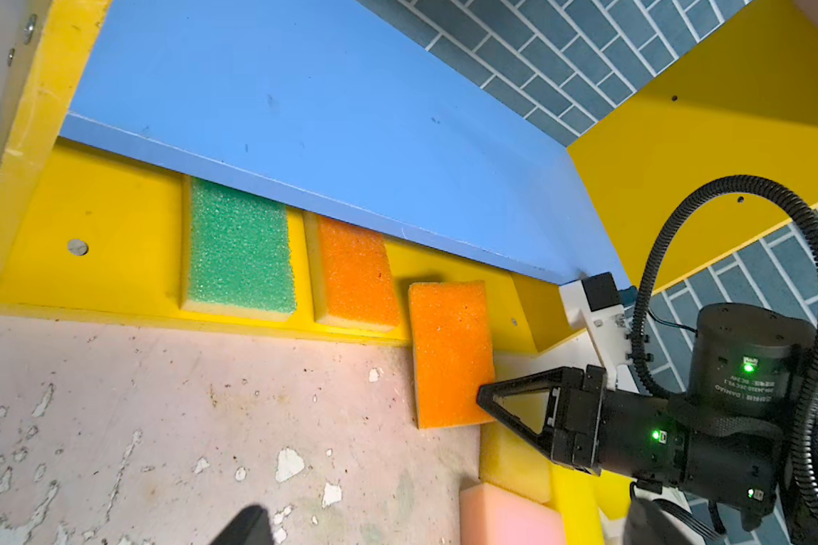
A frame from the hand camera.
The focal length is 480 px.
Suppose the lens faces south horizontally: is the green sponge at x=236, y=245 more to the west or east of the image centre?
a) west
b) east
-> b
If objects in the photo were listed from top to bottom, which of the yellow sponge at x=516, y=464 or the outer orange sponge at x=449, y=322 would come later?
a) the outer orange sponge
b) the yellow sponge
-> b
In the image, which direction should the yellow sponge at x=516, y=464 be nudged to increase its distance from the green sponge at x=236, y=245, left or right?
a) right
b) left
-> a
